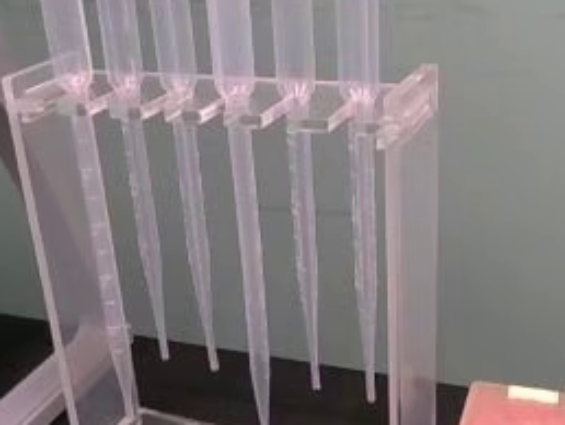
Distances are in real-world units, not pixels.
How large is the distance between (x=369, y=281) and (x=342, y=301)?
0.45 metres

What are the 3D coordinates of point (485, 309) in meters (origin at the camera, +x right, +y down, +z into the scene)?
(0.176, 0.085, 0.746)

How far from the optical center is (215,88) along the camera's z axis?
0.31m

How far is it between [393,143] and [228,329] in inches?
23.52

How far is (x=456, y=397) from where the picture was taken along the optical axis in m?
0.44

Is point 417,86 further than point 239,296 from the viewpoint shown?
No

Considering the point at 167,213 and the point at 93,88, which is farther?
the point at 167,213

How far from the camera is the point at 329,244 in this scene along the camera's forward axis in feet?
2.52

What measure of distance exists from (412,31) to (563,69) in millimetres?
117

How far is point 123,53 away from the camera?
0.32 metres

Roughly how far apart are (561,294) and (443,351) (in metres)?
0.12

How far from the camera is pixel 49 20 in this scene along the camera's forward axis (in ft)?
1.04

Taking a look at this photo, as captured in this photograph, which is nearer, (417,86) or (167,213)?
(417,86)

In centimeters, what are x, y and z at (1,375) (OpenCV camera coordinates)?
(-15.7, 9.1, 48.0)

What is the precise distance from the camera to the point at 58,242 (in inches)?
13.69

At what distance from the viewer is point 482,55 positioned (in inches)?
25.83

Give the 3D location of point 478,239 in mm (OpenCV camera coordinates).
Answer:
(164, 23, 720)

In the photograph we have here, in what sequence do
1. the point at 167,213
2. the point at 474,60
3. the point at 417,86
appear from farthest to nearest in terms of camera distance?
the point at 167,213 → the point at 474,60 → the point at 417,86

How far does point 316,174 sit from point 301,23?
45.4 cm

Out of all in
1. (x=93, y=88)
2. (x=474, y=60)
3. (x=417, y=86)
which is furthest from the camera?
(x=474, y=60)

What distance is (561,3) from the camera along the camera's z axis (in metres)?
0.62

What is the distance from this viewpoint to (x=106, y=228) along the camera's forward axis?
356 mm

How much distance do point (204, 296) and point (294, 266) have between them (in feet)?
1.48
